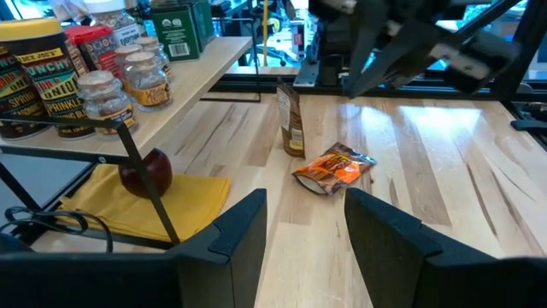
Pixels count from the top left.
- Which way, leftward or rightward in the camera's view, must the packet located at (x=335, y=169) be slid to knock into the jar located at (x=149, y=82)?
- leftward
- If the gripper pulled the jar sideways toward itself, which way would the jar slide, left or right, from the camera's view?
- right
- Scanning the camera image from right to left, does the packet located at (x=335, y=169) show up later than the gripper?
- no
